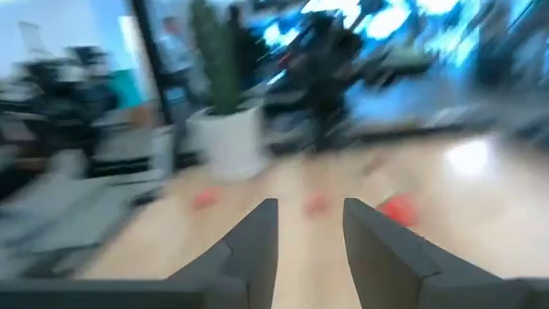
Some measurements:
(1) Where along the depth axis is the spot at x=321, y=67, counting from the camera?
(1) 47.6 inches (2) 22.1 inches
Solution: 2
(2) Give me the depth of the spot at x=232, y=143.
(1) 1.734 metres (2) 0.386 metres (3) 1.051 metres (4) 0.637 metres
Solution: 4
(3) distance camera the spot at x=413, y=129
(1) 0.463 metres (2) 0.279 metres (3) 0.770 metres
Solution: 3
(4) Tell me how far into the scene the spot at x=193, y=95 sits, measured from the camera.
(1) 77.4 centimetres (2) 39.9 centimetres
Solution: 1
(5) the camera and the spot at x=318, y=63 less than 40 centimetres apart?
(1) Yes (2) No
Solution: 2
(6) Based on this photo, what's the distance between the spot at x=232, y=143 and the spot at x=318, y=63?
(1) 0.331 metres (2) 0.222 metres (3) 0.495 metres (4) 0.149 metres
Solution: 2
